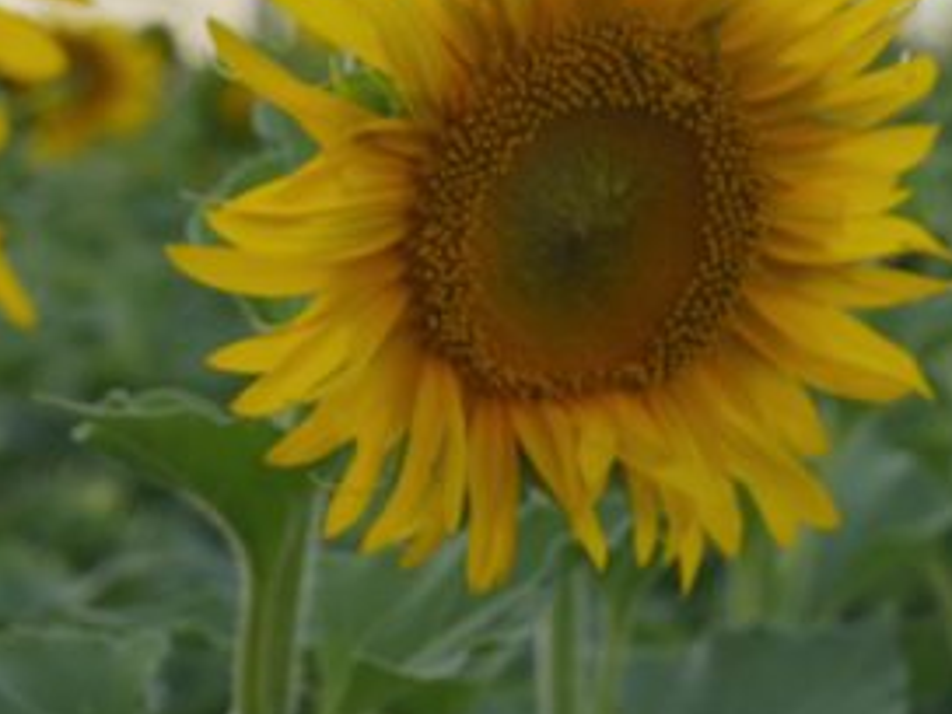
**Depth estimate for the sunflower center disc @ 586,215, please.**
1.30 m

**what depth is the sunflower head @ 586,197 at**
1.30 m

**Looking at this photo, what's the depth of the spot at 334,337?**
1.23 m

